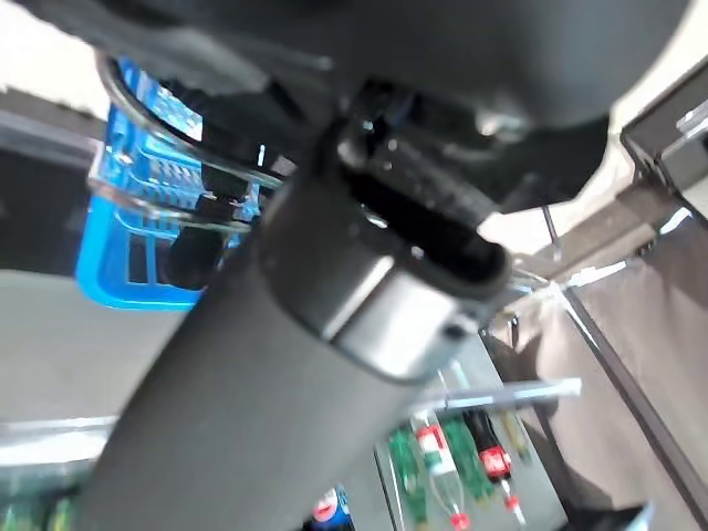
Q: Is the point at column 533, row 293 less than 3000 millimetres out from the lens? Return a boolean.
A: True
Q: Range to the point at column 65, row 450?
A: 335 millimetres
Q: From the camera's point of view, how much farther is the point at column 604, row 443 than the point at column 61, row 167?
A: 799 millimetres
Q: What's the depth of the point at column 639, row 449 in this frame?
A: 1192 millimetres
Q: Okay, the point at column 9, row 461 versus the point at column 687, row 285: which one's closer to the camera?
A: The point at column 9, row 461
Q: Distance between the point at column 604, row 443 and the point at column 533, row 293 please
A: 618 millimetres
